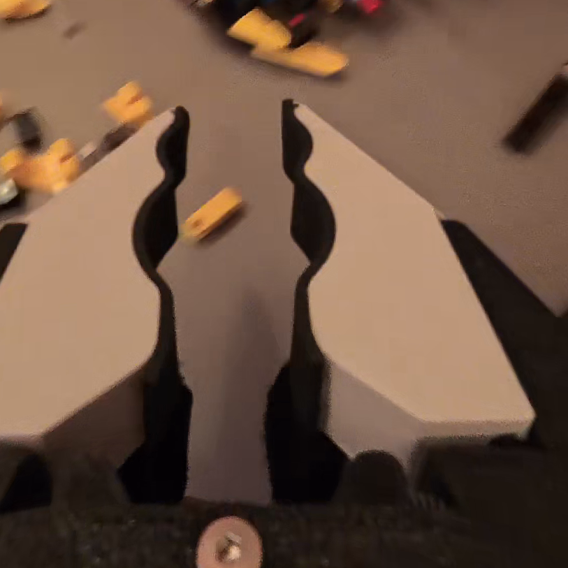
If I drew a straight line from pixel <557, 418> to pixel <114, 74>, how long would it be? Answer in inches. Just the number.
8.2

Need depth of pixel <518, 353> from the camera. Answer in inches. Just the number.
3.1

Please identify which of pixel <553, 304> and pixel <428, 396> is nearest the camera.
pixel <428, 396>

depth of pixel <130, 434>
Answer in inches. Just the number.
3.0

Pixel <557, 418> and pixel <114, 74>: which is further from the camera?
pixel <114, 74>

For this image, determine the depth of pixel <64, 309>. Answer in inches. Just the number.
3.1

